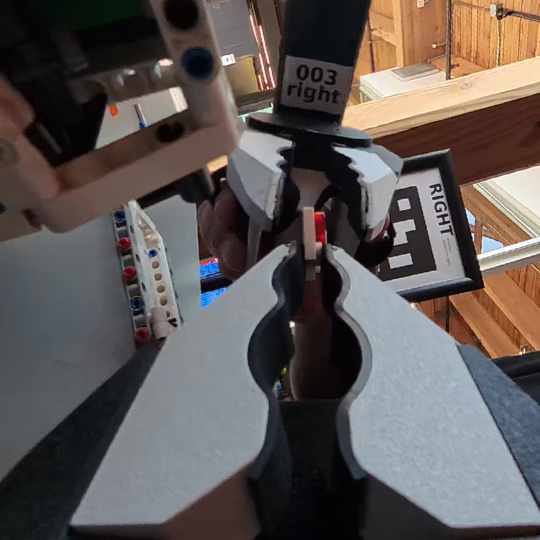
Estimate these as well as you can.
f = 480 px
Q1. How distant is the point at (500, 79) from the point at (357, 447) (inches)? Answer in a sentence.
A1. The real-world distance between the point at (357, 447) and the point at (500, 79) is approximately 42.8 inches.

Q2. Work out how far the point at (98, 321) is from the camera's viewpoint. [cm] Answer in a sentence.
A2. The camera sees the point at (98, 321) at a depth of 19.5 centimetres.

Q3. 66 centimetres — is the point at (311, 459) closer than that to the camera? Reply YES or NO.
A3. YES

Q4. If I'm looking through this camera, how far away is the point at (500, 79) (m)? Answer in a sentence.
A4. Along the camera's viewing axis, the point at (500, 79) is 0.964 metres out.

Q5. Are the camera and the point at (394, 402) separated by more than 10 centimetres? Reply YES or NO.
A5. NO

